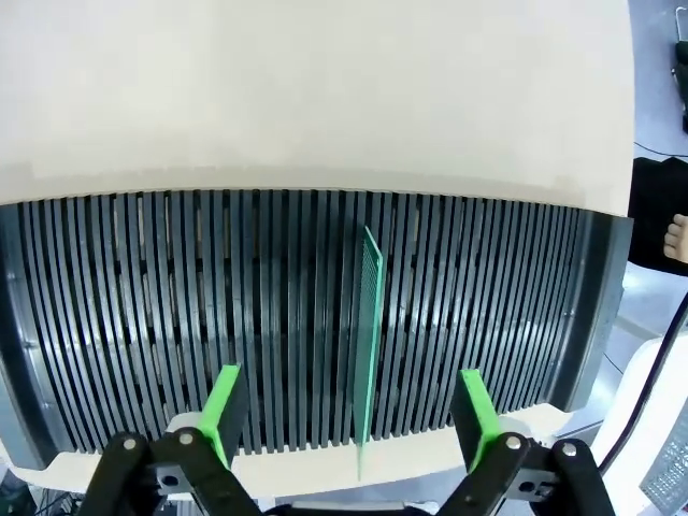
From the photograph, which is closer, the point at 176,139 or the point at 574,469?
the point at 574,469

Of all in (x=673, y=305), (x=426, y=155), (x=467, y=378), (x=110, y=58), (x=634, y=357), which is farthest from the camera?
(x=673, y=305)

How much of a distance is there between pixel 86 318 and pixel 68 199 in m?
0.07

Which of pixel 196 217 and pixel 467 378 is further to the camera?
pixel 196 217

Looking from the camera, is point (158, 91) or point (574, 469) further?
point (158, 91)

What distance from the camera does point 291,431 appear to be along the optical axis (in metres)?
0.25

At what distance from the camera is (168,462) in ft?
0.27

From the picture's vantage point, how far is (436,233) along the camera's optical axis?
0.763 feet

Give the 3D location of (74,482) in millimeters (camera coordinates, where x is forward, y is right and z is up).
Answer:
(237, -233, -186)

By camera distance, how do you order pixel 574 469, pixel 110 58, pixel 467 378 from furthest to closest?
1. pixel 110 58
2. pixel 467 378
3. pixel 574 469

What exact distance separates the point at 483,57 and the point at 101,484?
0.30 m

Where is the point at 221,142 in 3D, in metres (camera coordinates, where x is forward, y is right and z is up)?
(0.207, -0.070, 0.073)

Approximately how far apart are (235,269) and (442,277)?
128mm

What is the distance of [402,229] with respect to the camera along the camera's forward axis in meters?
0.23

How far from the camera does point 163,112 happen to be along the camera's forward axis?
193mm

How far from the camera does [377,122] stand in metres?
0.23

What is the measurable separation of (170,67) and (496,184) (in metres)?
0.23

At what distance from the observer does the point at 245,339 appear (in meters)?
0.22

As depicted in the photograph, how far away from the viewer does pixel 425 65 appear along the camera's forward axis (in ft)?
0.74

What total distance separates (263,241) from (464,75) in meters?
0.17

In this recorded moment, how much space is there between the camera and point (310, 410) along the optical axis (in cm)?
24.8

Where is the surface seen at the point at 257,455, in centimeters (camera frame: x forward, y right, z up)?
(27.0, -6.7, -14.6)

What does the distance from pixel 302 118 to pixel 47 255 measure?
17.3 centimetres
